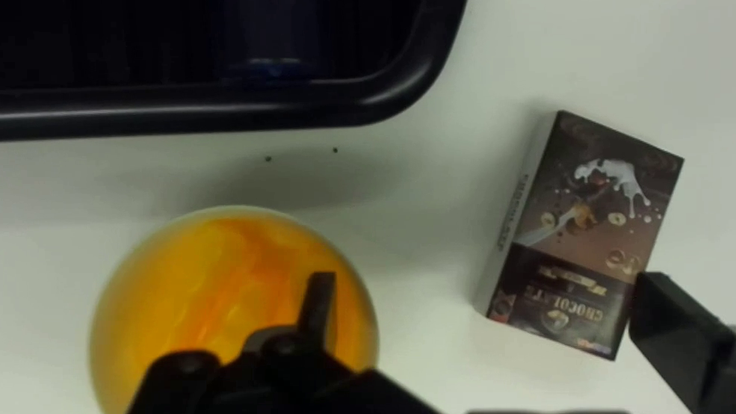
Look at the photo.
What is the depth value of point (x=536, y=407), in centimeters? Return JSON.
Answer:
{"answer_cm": 21.2}
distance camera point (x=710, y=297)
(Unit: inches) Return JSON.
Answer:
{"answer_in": 8.6}
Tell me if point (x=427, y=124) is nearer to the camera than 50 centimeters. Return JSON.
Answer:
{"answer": true}
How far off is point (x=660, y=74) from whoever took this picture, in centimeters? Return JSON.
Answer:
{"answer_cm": 21.0}
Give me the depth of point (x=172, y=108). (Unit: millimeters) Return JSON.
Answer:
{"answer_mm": 160}
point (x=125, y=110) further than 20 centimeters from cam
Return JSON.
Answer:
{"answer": false}
